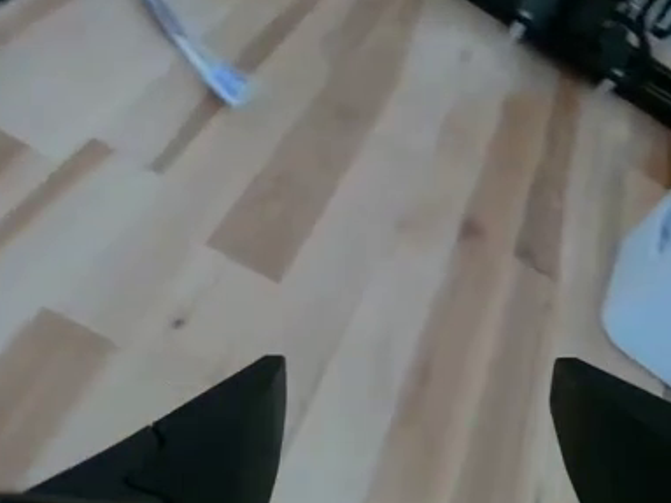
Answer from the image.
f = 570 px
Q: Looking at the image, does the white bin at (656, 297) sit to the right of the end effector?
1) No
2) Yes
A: 2)
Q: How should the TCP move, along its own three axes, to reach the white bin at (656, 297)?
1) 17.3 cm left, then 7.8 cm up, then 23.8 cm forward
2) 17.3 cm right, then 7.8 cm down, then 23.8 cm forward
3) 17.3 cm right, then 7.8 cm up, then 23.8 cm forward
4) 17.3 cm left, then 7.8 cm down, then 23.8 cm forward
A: 2)
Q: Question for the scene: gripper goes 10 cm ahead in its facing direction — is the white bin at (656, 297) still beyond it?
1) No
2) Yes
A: 2)
